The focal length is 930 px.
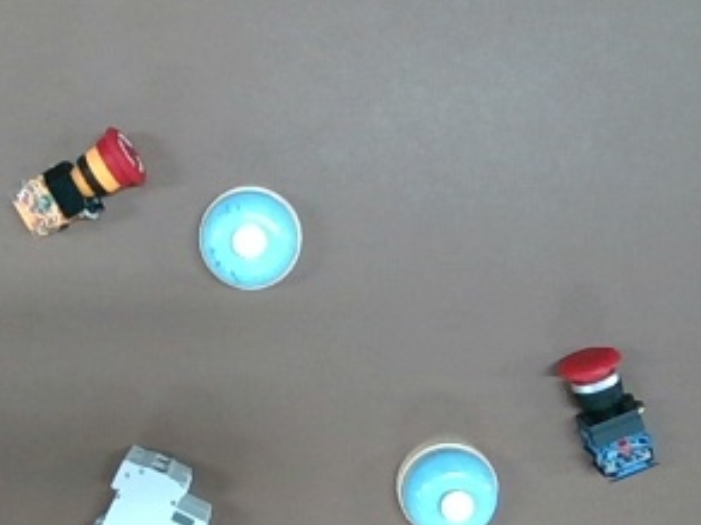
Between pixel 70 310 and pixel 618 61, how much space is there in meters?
0.372

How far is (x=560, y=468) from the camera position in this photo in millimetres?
610

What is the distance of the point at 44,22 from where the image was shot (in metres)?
0.568

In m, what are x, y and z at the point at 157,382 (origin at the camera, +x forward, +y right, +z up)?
(0.590, -0.125, -0.078)

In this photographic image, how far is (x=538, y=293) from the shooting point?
59.9 centimetres

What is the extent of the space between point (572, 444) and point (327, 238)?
0.207m

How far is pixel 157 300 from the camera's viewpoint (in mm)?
586

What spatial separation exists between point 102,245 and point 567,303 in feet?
0.972

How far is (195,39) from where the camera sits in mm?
574

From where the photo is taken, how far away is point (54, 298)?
58.1cm

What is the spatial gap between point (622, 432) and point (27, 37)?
44.0 cm

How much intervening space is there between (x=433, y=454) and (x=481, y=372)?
0.198 ft

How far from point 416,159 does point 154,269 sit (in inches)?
6.99

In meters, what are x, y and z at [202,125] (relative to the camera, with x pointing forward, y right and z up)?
(0.579, -0.092, 0.084)

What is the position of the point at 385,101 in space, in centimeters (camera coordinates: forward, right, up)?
(58.4, 2.0, 9.8)

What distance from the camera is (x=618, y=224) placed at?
1.960ft

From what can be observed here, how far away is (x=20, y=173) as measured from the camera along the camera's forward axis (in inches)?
22.61

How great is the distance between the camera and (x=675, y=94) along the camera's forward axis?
23.33 inches
